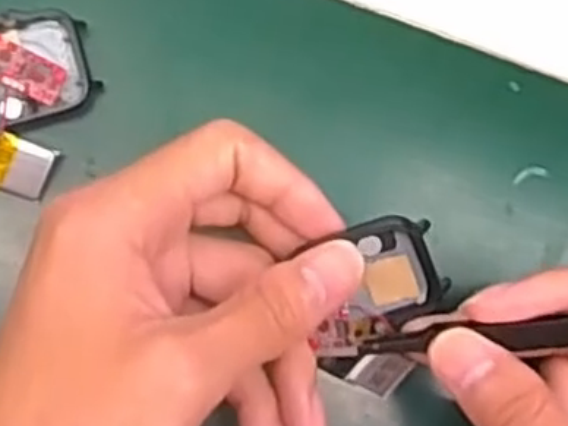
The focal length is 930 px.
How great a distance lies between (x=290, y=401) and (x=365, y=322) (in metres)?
0.033

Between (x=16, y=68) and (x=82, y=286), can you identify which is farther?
(x=16, y=68)

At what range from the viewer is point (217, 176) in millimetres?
268

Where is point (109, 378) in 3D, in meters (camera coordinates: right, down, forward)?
(-0.044, 0.041, 0.240)

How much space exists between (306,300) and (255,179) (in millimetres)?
39

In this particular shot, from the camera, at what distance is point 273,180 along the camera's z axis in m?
0.278

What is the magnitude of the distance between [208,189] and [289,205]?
28mm

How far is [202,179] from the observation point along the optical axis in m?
0.265

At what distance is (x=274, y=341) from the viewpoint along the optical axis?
26.4 centimetres

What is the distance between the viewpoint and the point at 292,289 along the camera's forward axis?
0.267 m

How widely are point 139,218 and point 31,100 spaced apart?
84 millimetres

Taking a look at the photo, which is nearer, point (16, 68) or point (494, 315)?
point (494, 315)

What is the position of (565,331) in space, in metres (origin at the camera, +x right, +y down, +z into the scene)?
(0.079, 0.033, 0.270)

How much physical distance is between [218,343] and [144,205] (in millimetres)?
42

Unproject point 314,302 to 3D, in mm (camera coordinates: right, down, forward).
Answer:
(8, 25, 269)

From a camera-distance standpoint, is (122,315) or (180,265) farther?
(180,265)

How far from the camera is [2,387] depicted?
25.0cm

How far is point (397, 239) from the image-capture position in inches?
11.33

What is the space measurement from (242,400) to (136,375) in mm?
52

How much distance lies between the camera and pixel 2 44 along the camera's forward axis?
309 mm

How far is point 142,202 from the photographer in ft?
0.831
